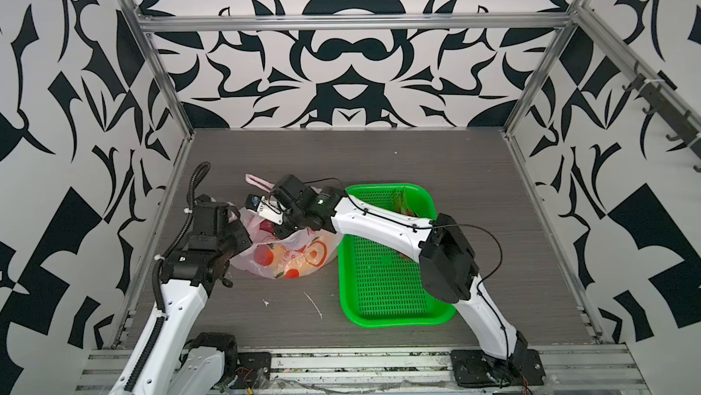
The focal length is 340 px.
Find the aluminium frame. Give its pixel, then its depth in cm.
(594, 365), 77.9 cm
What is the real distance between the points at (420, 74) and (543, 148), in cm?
46.2
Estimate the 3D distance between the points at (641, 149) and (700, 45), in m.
0.223
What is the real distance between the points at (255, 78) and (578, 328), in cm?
113.3
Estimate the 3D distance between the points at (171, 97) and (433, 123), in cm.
92.9
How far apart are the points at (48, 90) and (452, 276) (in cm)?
83.1
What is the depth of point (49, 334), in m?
0.662
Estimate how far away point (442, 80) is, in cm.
114.7
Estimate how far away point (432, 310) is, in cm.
83.6
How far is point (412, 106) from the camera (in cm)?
121.9
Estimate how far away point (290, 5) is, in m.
0.945
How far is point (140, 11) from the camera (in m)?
0.940
